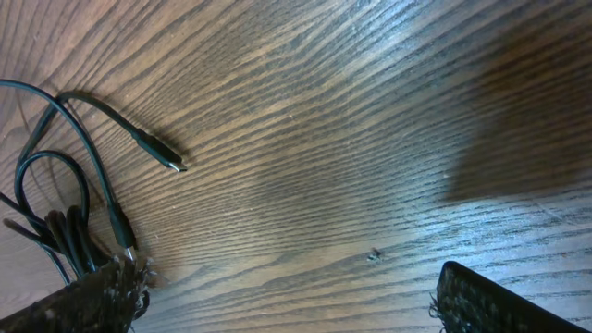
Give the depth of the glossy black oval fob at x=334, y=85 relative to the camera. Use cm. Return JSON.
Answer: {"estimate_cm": null}
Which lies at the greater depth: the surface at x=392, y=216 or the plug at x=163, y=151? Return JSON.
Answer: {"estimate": "plug at x=163, y=151"}
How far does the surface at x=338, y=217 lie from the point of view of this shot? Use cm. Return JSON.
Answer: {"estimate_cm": 13.9}
